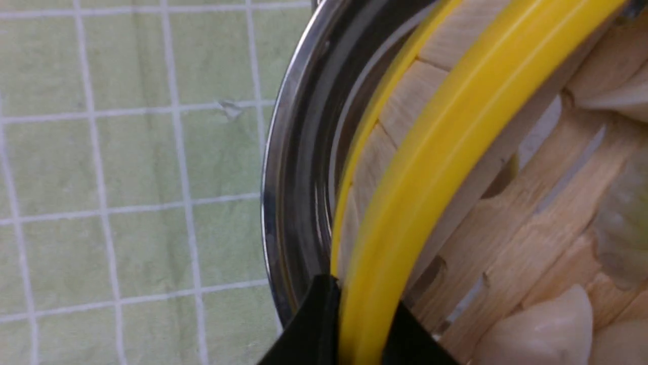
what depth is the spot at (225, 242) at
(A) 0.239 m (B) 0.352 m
A

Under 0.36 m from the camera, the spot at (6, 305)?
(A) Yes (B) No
A

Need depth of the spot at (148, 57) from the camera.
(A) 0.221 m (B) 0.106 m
A

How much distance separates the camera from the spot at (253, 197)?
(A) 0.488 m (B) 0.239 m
B

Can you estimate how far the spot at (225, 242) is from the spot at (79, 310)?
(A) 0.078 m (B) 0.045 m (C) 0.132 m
A

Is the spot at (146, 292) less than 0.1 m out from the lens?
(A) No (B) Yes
A

